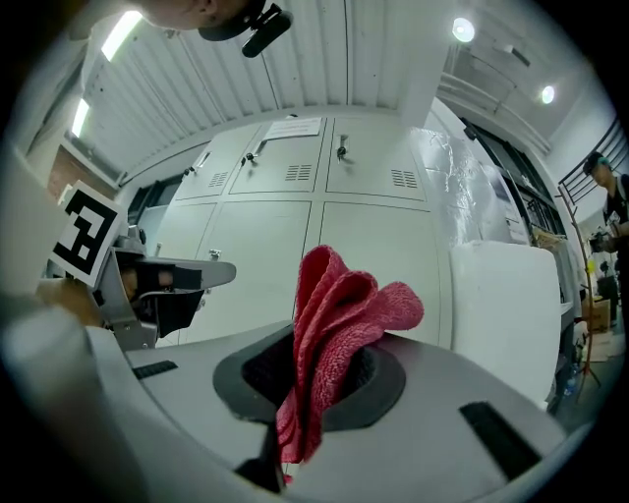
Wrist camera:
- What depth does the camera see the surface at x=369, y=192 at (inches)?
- About 13.3 inches.
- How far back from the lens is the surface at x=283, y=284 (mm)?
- About 285 millimetres.
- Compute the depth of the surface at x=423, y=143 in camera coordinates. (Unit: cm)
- About 49.3 centimetres.
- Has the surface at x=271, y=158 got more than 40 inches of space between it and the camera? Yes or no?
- No.
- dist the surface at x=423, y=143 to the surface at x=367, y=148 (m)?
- About 0.369 metres.
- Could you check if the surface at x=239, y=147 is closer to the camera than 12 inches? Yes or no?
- No.
